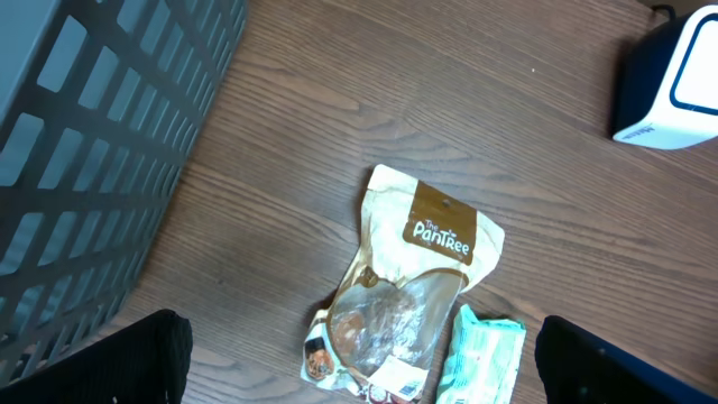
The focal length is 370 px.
Among the PaniTree treat pouch at pixel x=432, y=242 and the dark grey slatted basket at pixel x=113, y=69, the end effector's fingertips are closer to the dark grey slatted basket.
In the end effector frame, the vertical misalignment between the approach axis and the teal packet at pixel x=477, y=380 is 24.4 centimetres down.
The lateral move that lines the hand up with the teal packet at pixel x=477, y=380 is 11.5 centimetres right.
From where the picture was taken, the teal packet at pixel x=477, y=380 is about 35.9 centimetres away.
